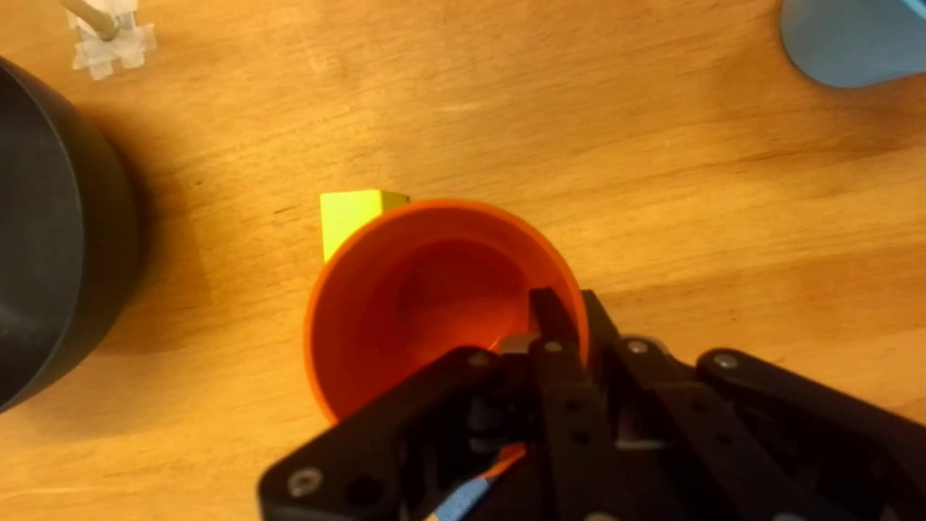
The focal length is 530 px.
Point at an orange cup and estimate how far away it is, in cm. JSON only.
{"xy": [442, 289], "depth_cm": 21.4}
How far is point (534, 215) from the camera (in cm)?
25.0
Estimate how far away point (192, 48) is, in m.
0.268
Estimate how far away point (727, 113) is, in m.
0.235
